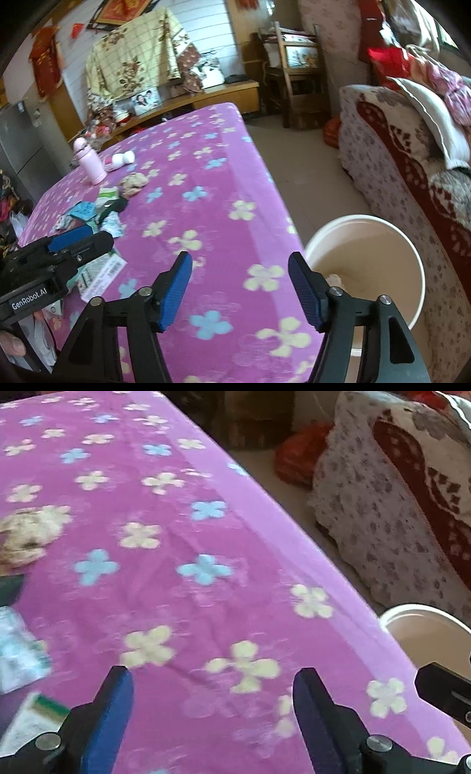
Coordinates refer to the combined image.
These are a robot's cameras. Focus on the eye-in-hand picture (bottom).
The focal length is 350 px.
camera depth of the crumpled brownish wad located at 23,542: 25.9 centimeters
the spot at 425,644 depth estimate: 50.0 centimeters
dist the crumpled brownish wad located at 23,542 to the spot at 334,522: 96.0 centimeters
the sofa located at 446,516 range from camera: 67.1 centimeters
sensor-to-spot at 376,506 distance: 87.5 centimeters
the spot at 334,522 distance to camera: 106.9 centimeters
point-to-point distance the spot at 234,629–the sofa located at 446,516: 64.3 centimeters
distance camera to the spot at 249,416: 139.3 centimeters
